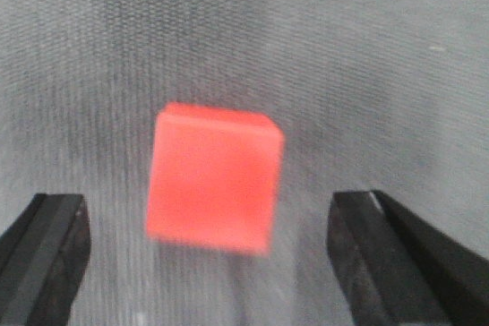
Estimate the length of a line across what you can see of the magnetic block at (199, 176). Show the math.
True span ≈ 3.5 cm
Edges: (150, 170), (277, 186)
Span in pixels = sqrt((277 - 150)^2 + (186 - 170)^2) = 128 px
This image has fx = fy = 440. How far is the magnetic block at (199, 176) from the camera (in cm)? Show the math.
Depth = focal length * true span / span in pixels = 440 * 3.5 / 128 = 12.0 cm
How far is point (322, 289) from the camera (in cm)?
16.1
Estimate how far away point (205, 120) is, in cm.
12.2
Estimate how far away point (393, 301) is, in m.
0.075
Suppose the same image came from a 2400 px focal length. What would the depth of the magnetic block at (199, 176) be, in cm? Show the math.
Depth = focal length * true span / span in pixels = 2400 * 3.5 / 128 = 65.6 cm
